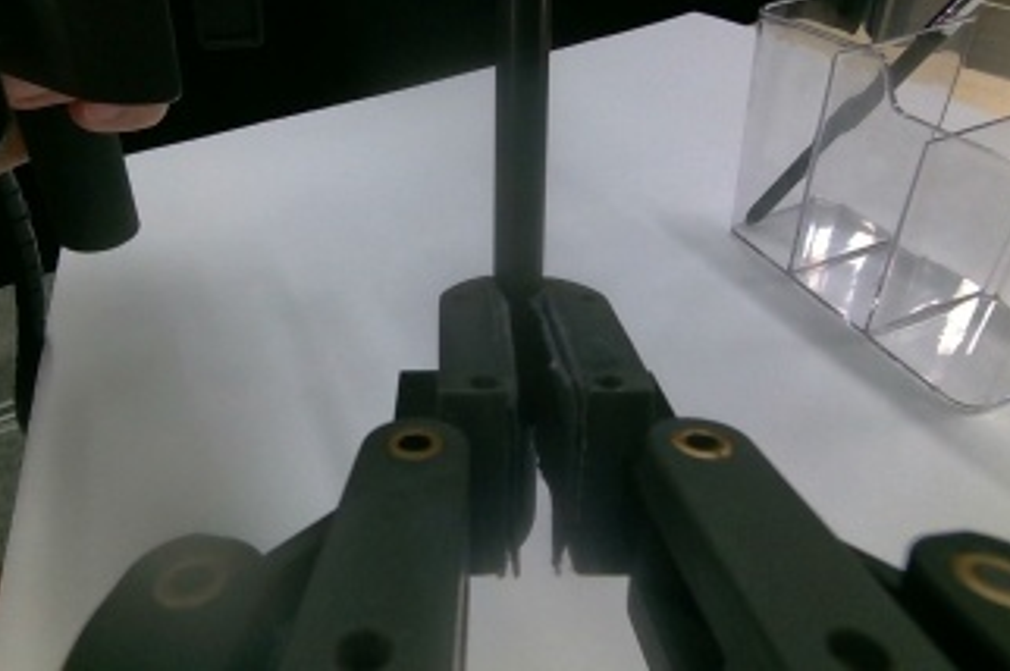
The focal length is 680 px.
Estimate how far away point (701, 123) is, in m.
0.40
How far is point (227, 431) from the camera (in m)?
0.25
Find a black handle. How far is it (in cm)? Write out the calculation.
Location: (76, 158)
Endpoints: (61, 108), (105, 249)
Span in pixels = √((105 - 61)² + (249 - 108)²) = 148 px
Physical span ≈ 4.1 cm
Distance = focal length × physical span / span in pixels = 680 × 4.1 / 148 = 18.8 cm
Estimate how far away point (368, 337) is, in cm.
28.5
